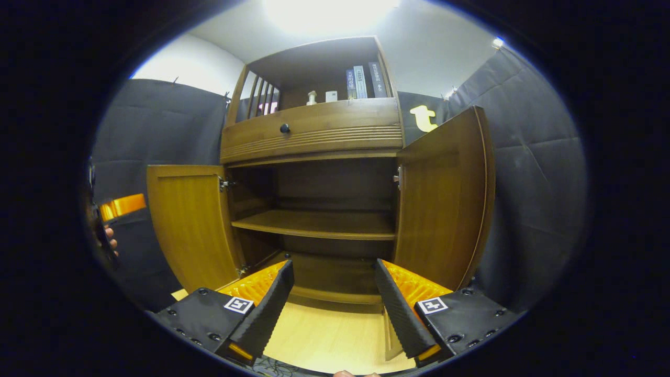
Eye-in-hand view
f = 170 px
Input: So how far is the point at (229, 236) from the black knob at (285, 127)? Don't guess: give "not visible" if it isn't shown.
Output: 44.3 centimetres
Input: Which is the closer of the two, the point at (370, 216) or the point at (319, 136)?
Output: the point at (319, 136)
